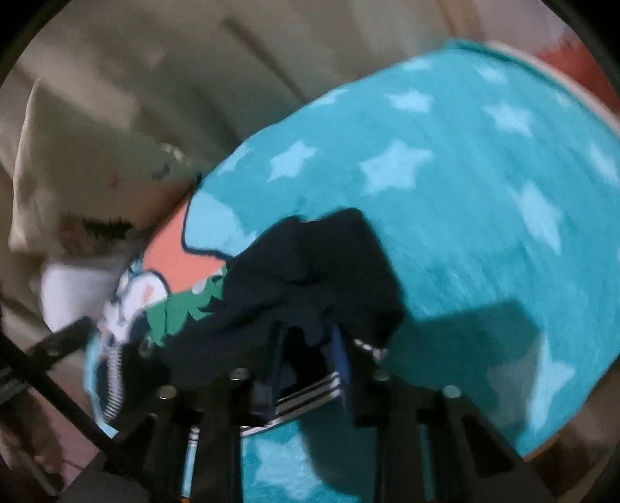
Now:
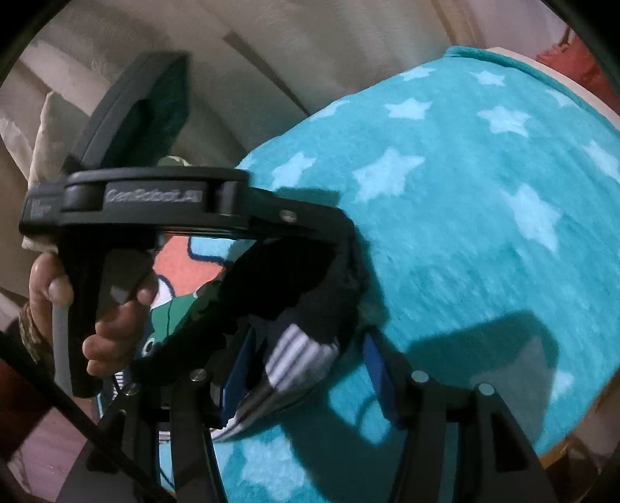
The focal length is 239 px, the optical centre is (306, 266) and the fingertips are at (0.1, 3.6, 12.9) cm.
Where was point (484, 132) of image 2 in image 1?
[489, 129]
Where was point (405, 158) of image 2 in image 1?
[412, 151]
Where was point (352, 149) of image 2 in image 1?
[356, 139]
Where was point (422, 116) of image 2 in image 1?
[426, 109]
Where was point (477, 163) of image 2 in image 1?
[484, 160]
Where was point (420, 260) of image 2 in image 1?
[435, 257]
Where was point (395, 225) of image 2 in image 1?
[408, 220]
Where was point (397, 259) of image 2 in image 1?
[412, 256]
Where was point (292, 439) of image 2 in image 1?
[311, 438]
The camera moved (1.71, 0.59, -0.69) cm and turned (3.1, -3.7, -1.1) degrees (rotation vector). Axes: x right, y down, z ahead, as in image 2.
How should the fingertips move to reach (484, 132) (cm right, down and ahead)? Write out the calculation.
Same point in image 1: (489, 129)
Lens distortion: too large to triangulate
Depth ~ 13.5 cm
Right of the camera ~ 15.0 cm
Down from the camera ~ -11.3 cm
From the fingertips = (right, down, depth) - fingertips = (15.0, -11.3, 13.5) - (0.1, 3.6, 12.9) = (14.9, -14.9, 0.6) cm
Would the fingertips close on that exact spot? no
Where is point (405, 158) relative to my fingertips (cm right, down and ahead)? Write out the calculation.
Same point in image 1: (412, 151)
Lens distortion: too large to triangulate
Depth ~ 16.5 cm
Right of the camera ~ 7.9 cm
Down from the camera ~ -8.6 cm
From the fingertips = (right, down, depth) - fingertips = (7.9, -8.6, 16.5) - (0.1, 3.6, 12.9) = (7.8, -12.2, 3.6) cm
Would the fingertips close on that exact spot? no
